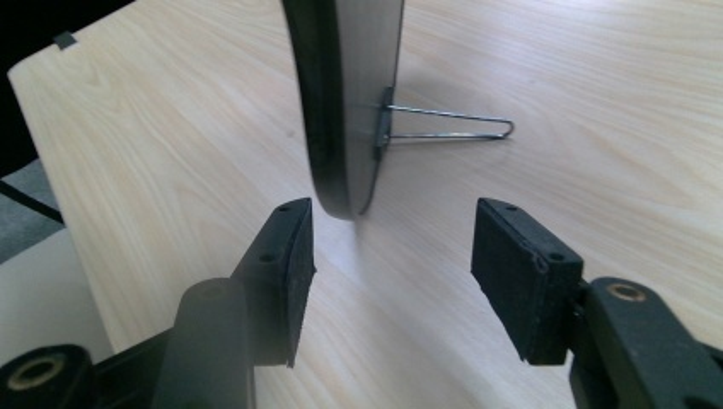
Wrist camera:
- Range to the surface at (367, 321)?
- Approximately 164 mm
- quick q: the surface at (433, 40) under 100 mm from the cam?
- No
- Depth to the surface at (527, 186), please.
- Approximately 190 mm
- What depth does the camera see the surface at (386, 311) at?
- Approximately 166 mm
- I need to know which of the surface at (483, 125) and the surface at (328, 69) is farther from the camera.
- The surface at (483, 125)
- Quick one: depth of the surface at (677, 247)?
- Approximately 157 mm
